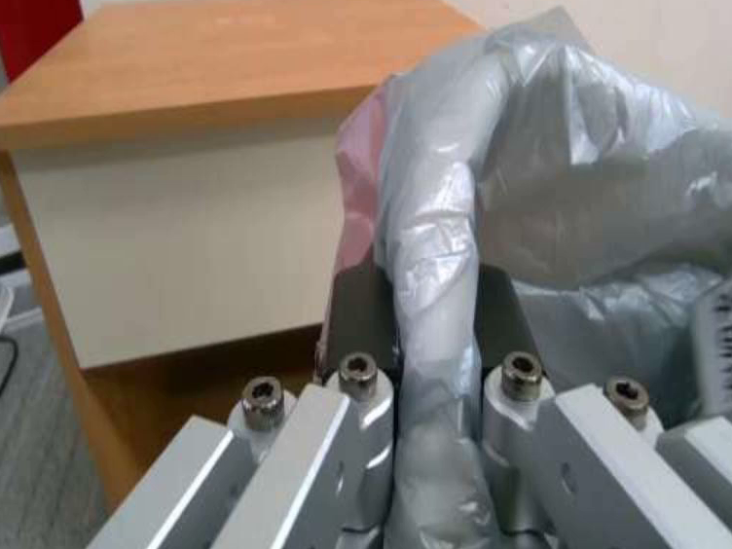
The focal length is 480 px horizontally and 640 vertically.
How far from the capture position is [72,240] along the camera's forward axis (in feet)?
1.126

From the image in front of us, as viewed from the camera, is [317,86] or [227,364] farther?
[227,364]

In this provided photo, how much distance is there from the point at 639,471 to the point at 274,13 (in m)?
0.504

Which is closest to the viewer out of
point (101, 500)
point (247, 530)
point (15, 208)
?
point (247, 530)

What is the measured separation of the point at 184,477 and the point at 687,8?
0.966 m

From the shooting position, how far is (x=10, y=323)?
0.867m

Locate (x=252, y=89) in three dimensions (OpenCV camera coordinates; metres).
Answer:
(-0.078, -0.096, 0.323)

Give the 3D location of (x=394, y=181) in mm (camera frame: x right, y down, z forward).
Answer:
(7, -16, 108)

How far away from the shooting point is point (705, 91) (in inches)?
33.18

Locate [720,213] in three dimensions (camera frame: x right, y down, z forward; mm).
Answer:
(106, -14, 139)

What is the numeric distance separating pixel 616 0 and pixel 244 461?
85.1 centimetres

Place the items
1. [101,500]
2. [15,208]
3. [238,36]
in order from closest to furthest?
[15,208], [238,36], [101,500]

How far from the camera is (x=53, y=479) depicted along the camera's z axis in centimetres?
66.1

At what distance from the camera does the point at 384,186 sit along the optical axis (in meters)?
0.117

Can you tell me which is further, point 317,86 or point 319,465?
point 317,86

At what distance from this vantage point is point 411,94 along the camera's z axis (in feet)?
0.397

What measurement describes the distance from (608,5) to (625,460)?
832 millimetres

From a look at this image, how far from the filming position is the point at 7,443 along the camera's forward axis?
0.704 meters

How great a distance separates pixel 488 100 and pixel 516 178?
0.027m

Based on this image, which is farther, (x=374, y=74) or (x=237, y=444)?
(x=374, y=74)

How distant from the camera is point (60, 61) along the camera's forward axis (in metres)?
0.387

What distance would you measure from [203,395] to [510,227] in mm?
597

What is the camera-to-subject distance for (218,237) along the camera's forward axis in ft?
1.201
